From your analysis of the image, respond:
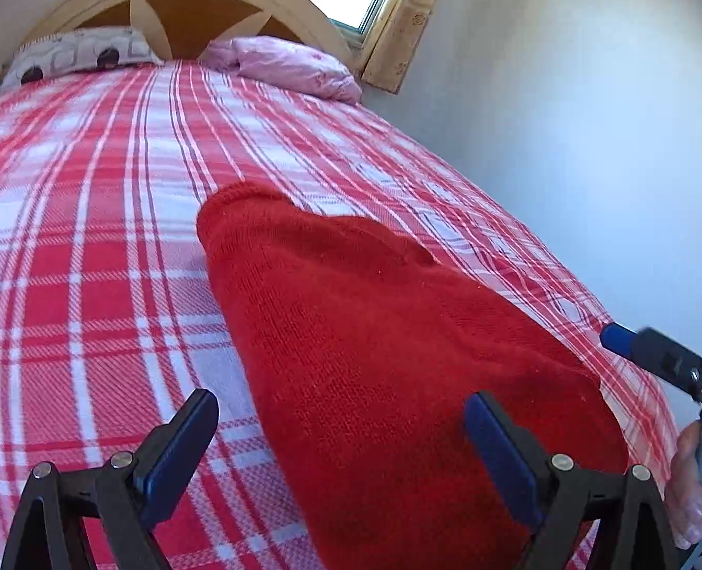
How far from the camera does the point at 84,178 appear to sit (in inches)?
8.26

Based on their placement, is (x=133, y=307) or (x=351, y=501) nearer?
(x=351, y=501)

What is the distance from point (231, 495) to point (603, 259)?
1.628m

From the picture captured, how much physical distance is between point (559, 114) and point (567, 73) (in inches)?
11.09

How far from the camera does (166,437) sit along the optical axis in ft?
0.239

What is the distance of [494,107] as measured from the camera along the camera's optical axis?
1.578 meters

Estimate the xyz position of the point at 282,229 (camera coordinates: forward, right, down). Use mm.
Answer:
(191, -41, -34)

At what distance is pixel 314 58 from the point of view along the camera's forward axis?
1.053 m

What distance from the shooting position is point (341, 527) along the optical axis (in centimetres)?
9.2

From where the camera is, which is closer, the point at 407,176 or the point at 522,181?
the point at 407,176

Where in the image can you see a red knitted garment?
[379, 361]

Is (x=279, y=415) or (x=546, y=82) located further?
(x=546, y=82)

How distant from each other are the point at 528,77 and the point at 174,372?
207.6 centimetres

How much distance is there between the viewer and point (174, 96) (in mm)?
510

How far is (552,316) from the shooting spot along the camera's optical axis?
393 millimetres

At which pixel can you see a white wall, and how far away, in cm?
[572, 100], 118.3 cm

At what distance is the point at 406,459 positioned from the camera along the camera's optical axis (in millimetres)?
103

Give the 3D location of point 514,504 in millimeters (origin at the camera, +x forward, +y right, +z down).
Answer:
(64, 45, 58)

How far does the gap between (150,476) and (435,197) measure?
0.575m
